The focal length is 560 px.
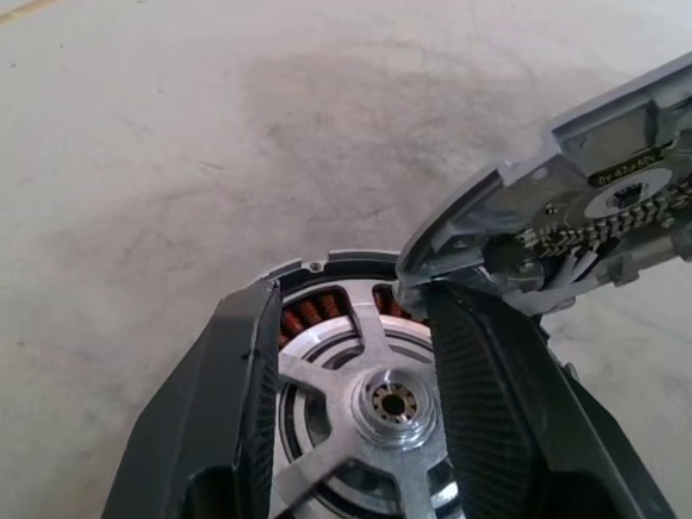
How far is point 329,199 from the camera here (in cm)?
21.1

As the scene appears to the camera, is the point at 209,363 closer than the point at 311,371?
Yes

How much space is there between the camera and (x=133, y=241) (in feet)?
0.589

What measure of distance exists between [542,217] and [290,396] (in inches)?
2.48

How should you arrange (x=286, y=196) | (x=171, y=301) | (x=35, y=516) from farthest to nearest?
(x=286, y=196) > (x=171, y=301) > (x=35, y=516)

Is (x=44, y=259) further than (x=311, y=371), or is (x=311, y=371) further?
(x=44, y=259)

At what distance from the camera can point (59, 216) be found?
0.180 metres

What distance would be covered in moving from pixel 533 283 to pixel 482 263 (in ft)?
0.053

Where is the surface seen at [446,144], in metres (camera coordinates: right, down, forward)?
(0.045, -0.051, 0.248)

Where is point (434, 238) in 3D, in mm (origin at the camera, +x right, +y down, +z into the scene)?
(15, -4, 96)

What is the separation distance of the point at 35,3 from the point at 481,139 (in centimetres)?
23.4

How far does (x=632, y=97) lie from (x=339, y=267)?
9.9 centimetres

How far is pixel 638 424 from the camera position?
16.4 centimetres

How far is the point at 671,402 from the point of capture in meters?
0.173

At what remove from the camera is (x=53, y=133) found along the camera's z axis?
0.207m

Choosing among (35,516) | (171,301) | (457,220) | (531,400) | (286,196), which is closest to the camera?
(531,400)

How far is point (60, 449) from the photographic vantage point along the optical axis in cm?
12.9

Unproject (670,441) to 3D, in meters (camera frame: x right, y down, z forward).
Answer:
(0.093, 0.052, 0.163)

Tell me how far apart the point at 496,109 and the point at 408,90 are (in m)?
0.045

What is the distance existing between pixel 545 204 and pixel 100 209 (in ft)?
0.496

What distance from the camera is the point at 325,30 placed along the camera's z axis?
305 millimetres

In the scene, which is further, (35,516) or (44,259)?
(44,259)

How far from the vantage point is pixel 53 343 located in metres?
0.148
